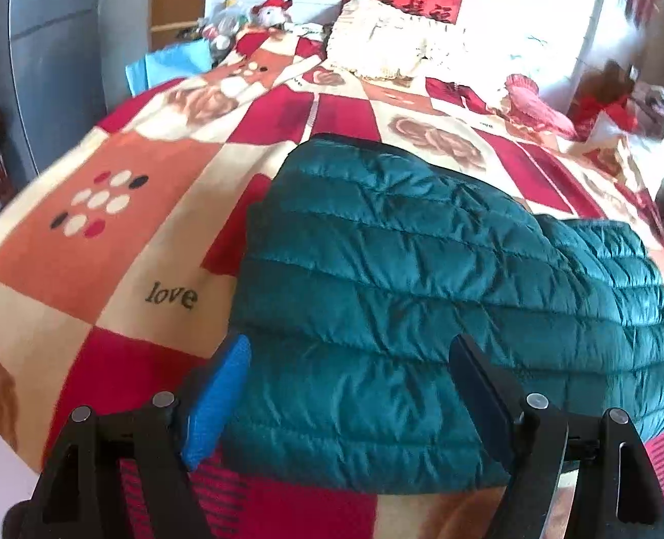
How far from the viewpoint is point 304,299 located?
0.166 meters

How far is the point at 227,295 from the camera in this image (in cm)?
25.8

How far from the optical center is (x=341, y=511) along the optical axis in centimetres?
15.7

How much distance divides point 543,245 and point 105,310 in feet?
1.229

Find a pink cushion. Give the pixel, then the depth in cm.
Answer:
(530, 100), 91.2 cm

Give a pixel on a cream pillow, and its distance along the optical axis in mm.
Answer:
[388, 45], 906 mm

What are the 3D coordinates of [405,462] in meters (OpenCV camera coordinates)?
(0.035, 0.098, 0.134)

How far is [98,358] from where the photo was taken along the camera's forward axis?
20.0 cm

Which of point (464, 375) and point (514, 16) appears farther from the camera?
point (514, 16)

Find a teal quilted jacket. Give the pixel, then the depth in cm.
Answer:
(430, 274), 17.7 cm

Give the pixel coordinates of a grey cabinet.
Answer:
(48, 54)

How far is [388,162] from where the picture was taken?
9.02 inches

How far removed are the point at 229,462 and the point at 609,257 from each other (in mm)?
381

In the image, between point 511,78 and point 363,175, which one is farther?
point 511,78

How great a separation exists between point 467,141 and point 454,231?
0.500 m

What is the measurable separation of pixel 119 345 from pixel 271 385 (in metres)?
0.163

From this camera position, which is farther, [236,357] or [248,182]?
[248,182]

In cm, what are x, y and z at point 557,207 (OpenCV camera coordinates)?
(41.3, -11.1, 46.1)

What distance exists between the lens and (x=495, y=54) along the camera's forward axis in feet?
3.167

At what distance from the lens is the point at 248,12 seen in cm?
100.5

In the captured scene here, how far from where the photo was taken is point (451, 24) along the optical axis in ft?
3.101
